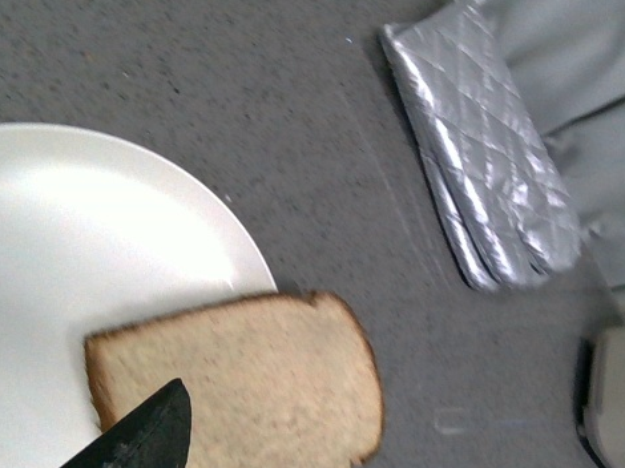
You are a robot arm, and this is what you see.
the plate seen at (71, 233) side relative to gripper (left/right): left
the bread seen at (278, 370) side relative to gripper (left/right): left
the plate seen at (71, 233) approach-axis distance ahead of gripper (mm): 121
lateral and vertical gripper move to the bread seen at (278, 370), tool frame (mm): left 47 / down 89
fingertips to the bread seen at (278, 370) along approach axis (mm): 123
